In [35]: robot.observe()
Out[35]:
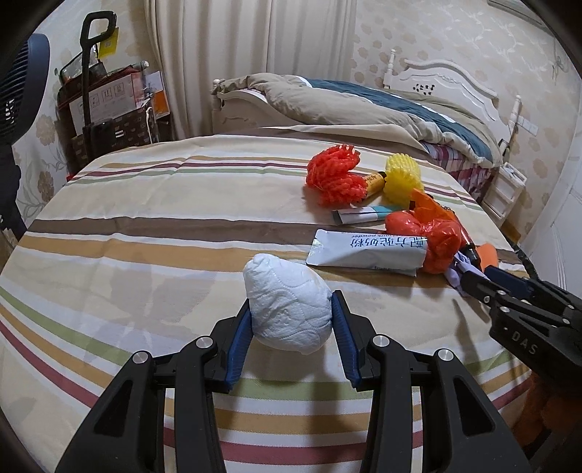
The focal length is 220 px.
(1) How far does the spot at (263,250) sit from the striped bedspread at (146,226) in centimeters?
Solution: 12.6 cm.
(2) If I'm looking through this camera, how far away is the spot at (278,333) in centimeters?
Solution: 10.0 cm.
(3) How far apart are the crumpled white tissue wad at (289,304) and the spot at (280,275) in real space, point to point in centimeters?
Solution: 1.4 cm.
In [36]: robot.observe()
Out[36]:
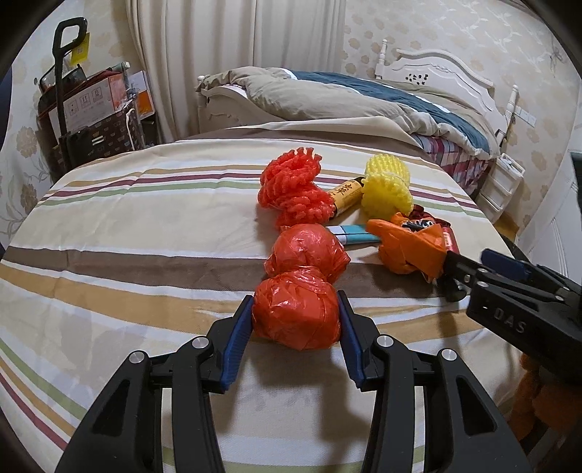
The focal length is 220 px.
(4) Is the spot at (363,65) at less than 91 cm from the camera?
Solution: No.
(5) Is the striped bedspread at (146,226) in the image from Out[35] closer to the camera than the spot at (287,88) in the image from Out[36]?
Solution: Yes.
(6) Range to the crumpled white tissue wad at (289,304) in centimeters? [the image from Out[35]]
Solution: 10.0 cm.
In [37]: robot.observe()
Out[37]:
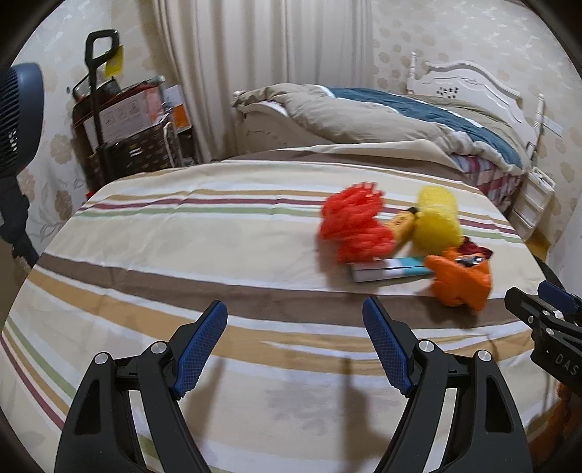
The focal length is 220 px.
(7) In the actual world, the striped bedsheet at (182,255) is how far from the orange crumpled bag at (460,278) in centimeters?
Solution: 24.1 cm.
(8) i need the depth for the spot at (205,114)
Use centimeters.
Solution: 147.0 cm.
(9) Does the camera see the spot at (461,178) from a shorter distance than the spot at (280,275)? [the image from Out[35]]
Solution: No.
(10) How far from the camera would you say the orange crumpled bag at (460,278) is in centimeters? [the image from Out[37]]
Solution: 13.0 cm.
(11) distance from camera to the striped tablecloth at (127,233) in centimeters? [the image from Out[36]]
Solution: 17.1 cm.
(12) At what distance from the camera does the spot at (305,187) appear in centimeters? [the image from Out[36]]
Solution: 15.4 cm.
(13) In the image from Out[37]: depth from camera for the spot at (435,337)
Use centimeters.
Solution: 12.9 cm.
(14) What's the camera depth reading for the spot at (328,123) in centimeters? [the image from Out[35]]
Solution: 49.9 cm.
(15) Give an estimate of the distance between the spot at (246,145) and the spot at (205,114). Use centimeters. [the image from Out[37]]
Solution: 50.4 cm.
